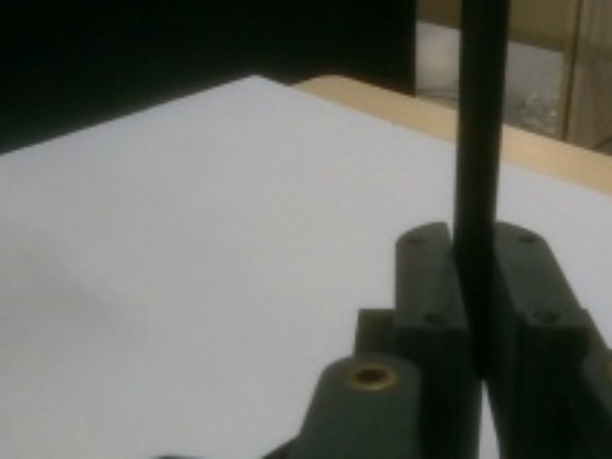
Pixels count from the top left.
Is it more than 85 cm from the camera to pixel (x=344, y=96)?
1: Yes
2: No
Answer: 2
What's the z-distance of pixel (x=12, y=339) from the camera?
1: 34 cm
2: 21 cm
Answer: 1
Depth of pixel (x=428, y=64) from the viewer?
1: 250 cm
2: 988 cm
3: 497 cm
Answer: 1
So how far away from us is pixel (x=385, y=134) in this picture?
1: 28 cm
2: 15 cm
3: 50 cm
Answer: 3
Straight-line distance, pixel (x=385, y=134) to pixel (x=399, y=73)?
1: 56 cm
2: 91 cm
3: 34 cm
4: 149 cm
Answer: 2
Pixel (x=344, y=96) is how far from pixel (x=56, y=82)?
1: 86 cm
2: 41 cm
Answer: 2
Please identify which of pixel (x=399, y=73) and pixel (x=281, y=422) is nearest the camera.
1: pixel (x=399, y=73)
2: pixel (x=281, y=422)
Answer: 2
How far into the scene is pixel (x=56, y=82), counting from the camera?
1: 85 cm
2: 57 cm
Answer: 1
